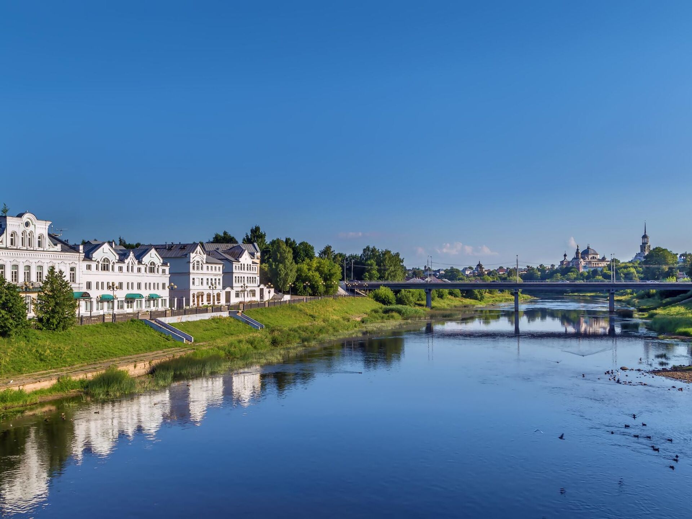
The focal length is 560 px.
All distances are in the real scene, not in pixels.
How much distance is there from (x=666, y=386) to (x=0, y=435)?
4310 cm

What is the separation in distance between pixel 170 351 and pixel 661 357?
153ft

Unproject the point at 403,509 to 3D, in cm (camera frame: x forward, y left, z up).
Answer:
(2125, -218, -956)

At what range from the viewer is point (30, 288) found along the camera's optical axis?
49.2 m

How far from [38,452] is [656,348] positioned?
59406mm

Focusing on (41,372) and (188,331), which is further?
(188,331)

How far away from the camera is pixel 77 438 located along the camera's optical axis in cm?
2866

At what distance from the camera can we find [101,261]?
206ft

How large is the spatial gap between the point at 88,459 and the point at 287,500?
10490 millimetres

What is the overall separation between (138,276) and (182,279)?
10725 mm

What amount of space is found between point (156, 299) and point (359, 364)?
32878mm

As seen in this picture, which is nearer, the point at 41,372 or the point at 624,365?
the point at 41,372

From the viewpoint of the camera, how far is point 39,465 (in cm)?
2520

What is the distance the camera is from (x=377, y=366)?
50.9m

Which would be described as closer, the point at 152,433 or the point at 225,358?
the point at 152,433

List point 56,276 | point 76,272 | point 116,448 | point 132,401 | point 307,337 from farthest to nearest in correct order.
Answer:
1. point 307,337
2. point 76,272
3. point 56,276
4. point 132,401
5. point 116,448

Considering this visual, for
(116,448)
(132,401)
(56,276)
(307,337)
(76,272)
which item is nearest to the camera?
(116,448)

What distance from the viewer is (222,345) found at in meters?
54.5

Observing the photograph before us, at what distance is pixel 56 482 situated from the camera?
23469mm

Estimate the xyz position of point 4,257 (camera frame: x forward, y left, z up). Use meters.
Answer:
(48.81, 29.95, 0.14)

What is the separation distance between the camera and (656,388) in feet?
132

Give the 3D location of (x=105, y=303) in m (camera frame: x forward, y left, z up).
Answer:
(62.84, 27.20, -4.98)

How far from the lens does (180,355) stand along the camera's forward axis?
4862 centimetres
